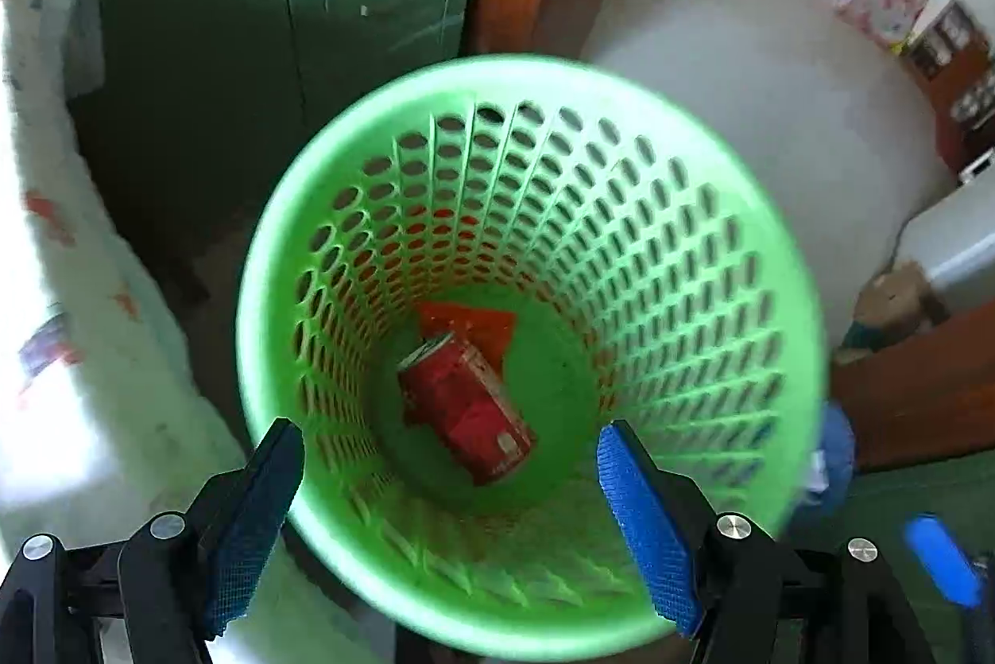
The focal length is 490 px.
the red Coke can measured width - 6 cm.
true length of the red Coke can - 12 cm.
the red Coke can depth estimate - 35 cm.
